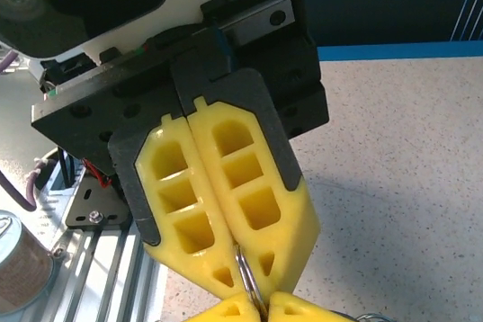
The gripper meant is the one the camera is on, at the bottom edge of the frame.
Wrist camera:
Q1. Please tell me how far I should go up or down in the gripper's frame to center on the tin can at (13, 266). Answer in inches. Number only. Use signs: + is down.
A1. 4.8

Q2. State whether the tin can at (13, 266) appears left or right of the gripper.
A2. left

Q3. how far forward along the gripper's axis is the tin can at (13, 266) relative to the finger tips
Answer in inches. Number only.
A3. 6.4

